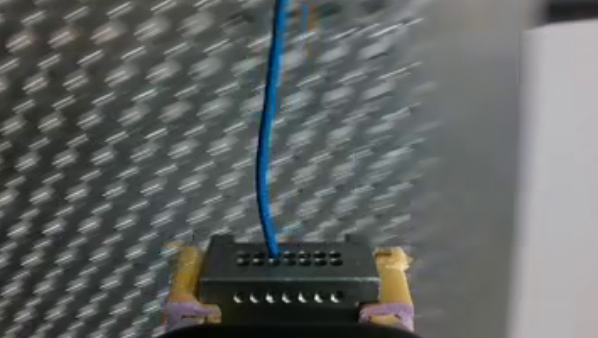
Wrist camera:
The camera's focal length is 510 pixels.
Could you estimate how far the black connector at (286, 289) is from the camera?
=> 11.1 cm
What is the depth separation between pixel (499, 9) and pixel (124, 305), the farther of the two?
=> 6.4 cm
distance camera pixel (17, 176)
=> 26.0 cm
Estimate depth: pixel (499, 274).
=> 28.9 cm
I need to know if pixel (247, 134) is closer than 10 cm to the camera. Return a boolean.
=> false
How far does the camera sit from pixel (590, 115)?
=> 28.2 cm
